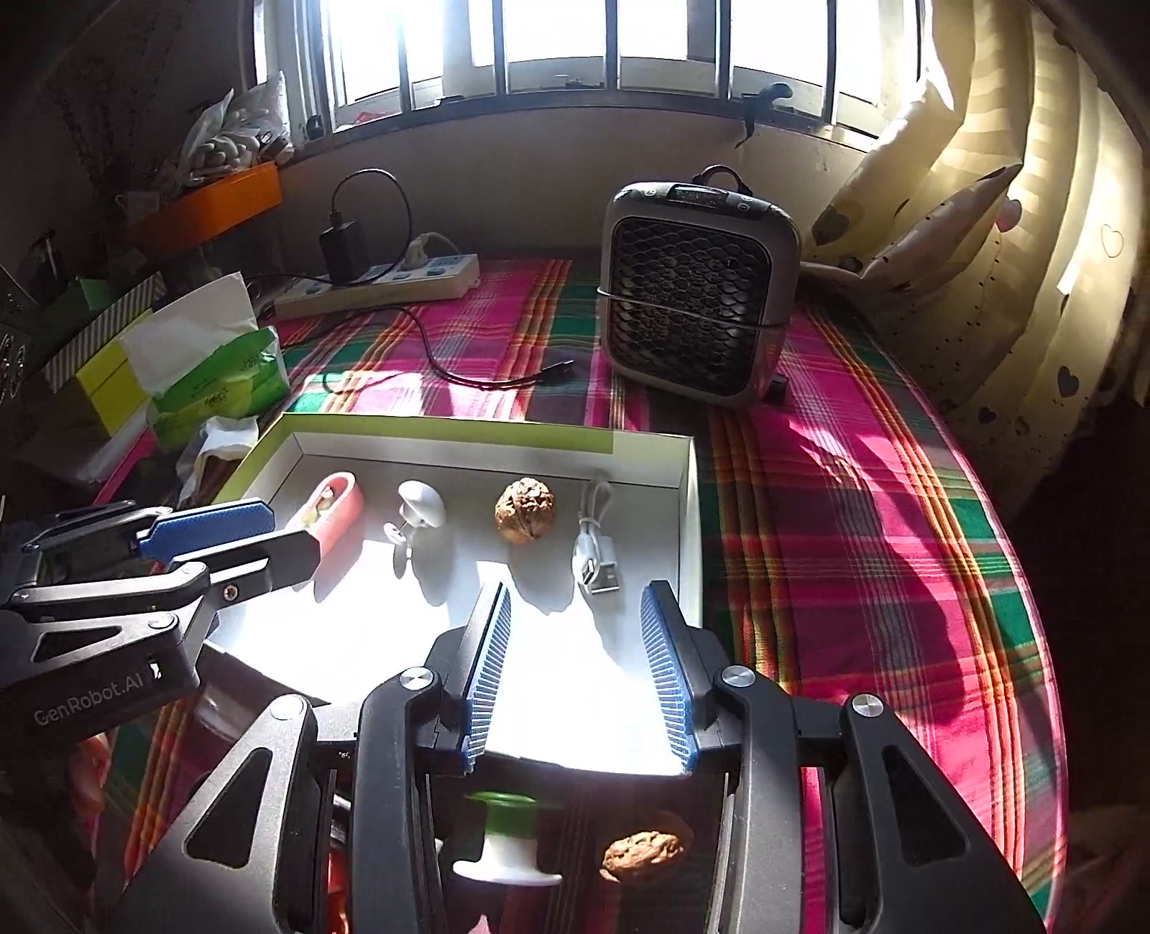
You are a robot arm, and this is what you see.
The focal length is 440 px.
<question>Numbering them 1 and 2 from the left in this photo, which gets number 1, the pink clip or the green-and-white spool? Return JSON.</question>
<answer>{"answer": "the pink clip"}</answer>
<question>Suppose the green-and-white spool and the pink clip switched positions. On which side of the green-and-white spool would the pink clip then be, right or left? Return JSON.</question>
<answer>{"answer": "right"}</answer>
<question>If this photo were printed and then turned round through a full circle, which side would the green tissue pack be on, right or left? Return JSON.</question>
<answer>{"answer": "left"}</answer>
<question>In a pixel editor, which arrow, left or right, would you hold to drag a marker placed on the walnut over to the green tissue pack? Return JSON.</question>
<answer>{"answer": "left"}</answer>
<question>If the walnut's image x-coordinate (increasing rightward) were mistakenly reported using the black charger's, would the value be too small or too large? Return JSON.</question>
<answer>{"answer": "too small"}</answer>
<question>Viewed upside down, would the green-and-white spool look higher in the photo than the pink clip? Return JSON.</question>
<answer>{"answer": "yes"}</answer>
